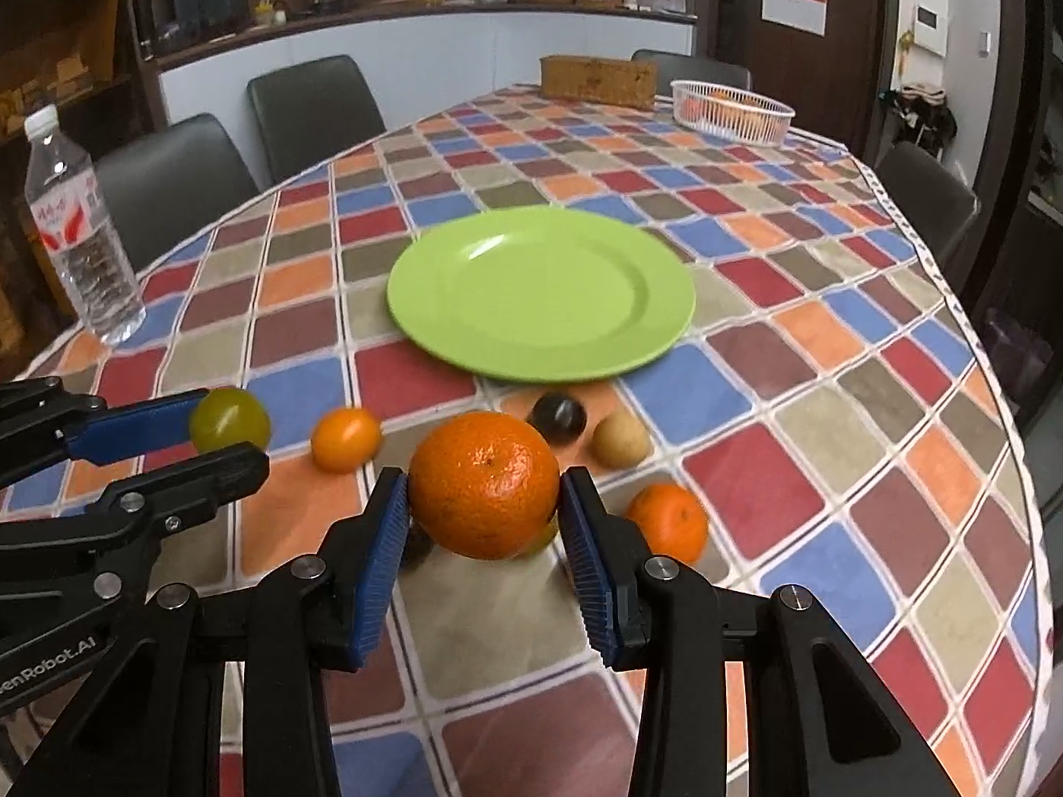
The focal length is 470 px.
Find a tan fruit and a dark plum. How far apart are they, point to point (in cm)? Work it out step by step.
Tan fruit: at (620, 439), depth: about 21.5 cm
Dark plum: at (556, 419), depth: about 23.2 cm
Gap across the image: about 3.0 cm
Depth gap = 23.2 - 21.5 = 1.7 cm
Straight-line distance = sqrt(gap across the image^2 + depth gap^2) = sqrt(3.0^2 + 1.7^2) = 3.4 cm
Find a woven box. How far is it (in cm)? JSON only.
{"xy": [597, 78], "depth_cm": 86.5}
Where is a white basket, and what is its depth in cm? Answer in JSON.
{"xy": [731, 111], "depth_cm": 70.3}
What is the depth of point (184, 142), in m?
0.73
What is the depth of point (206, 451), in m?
0.13
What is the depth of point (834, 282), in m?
0.35
